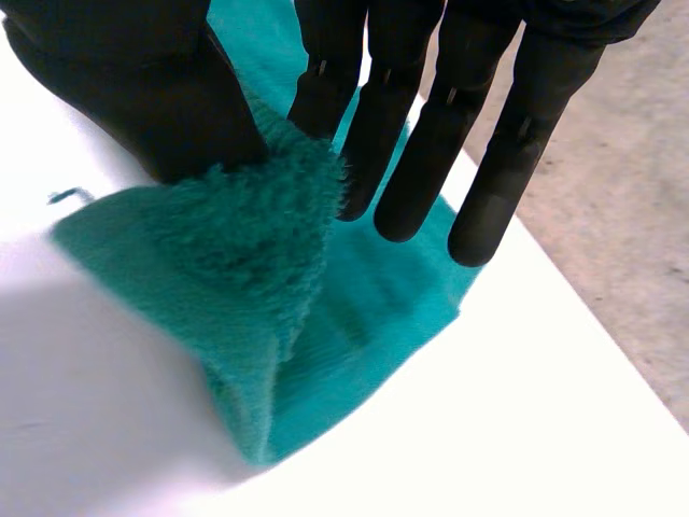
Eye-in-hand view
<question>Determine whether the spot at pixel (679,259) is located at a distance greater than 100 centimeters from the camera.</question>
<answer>Nope.</answer>
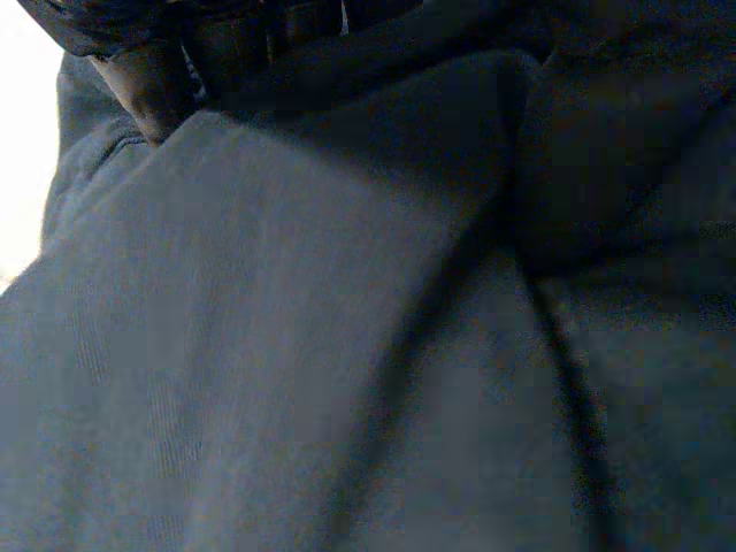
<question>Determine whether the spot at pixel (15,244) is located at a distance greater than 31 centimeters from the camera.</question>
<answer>Yep.</answer>
